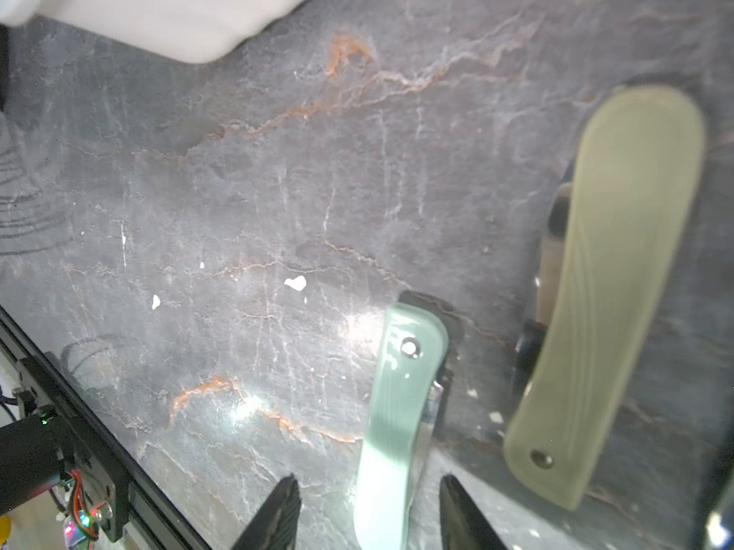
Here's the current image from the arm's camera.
Query: Now determine: the olive knife near (606, 295) or the mint knife near (397, 405), which is farther from the camera?
Result: The mint knife
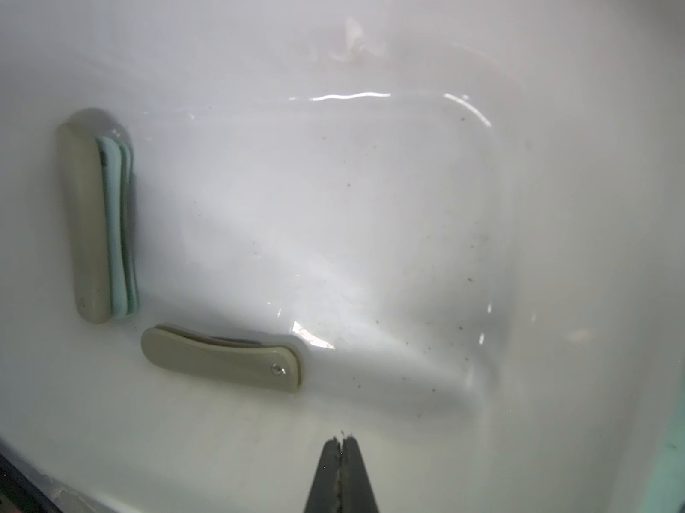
Query: Now determine: the folded olive fruit knife near (222, 357) or the spot at (381, 192), which is farther from the camera?
Result: The folded olive fruit knife near (222, 357)
